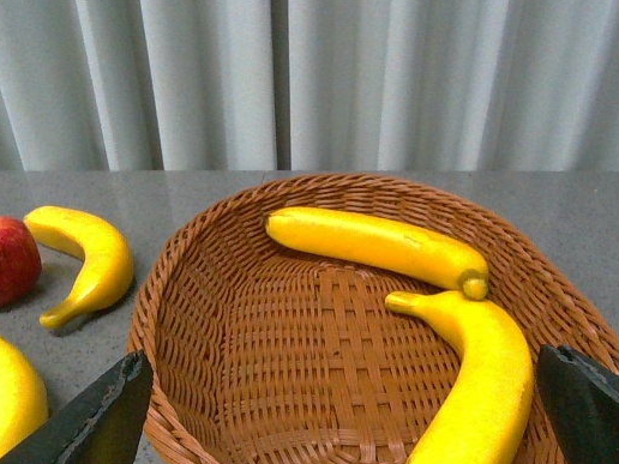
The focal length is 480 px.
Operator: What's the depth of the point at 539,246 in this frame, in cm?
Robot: 46.1
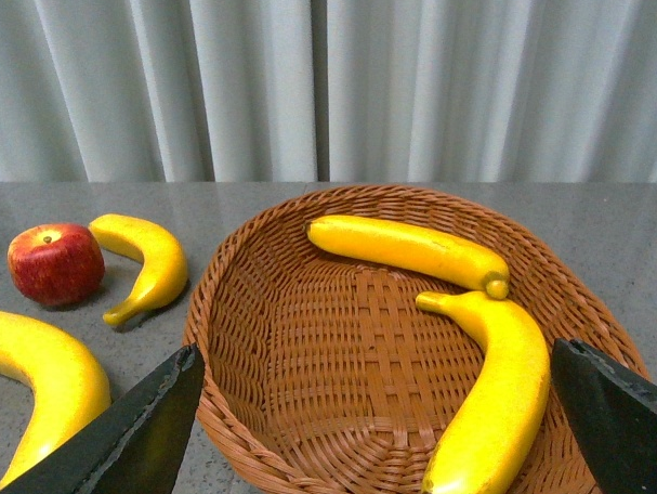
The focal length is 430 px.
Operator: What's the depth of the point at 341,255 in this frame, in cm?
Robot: 39.9
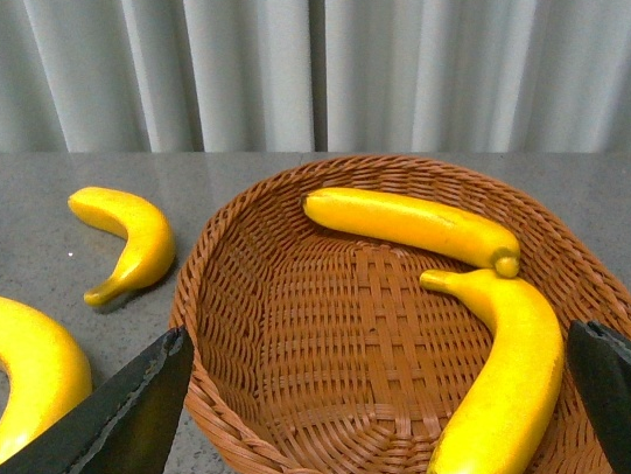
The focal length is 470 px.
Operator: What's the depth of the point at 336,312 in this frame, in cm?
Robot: 32.8
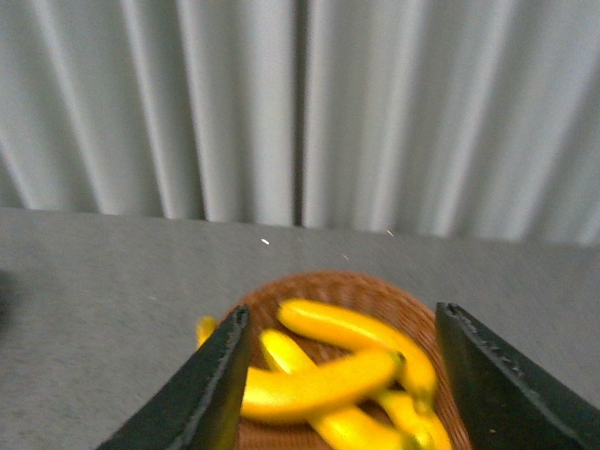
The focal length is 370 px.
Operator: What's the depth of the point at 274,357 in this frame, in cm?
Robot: 38.4
